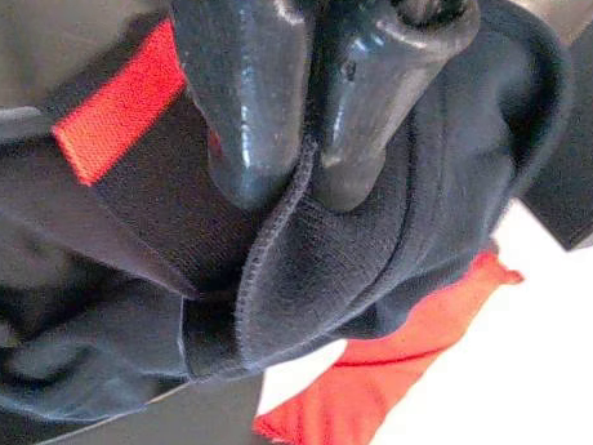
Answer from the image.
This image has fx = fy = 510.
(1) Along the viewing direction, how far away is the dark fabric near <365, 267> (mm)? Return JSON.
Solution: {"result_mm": 102}
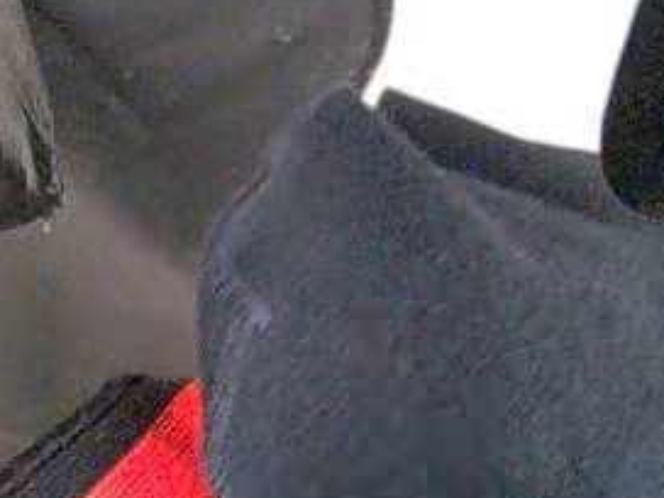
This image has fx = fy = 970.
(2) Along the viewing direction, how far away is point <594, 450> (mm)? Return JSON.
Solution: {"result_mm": 93}
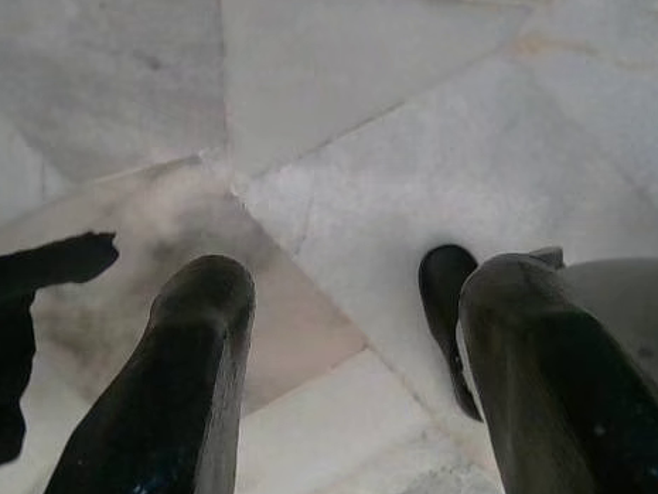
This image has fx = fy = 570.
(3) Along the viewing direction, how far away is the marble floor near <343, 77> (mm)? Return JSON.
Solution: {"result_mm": 589}
